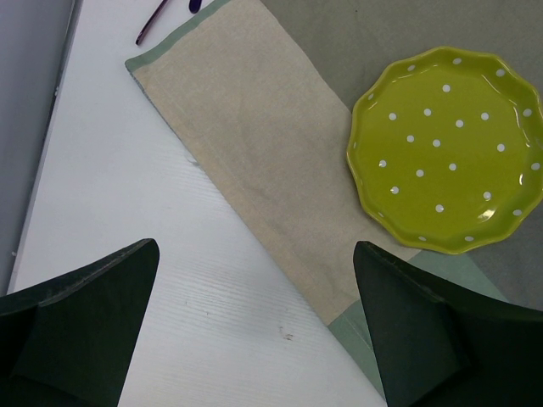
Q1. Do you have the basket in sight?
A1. No.

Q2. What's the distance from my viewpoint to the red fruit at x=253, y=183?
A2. There isn't a red fruit in this view.

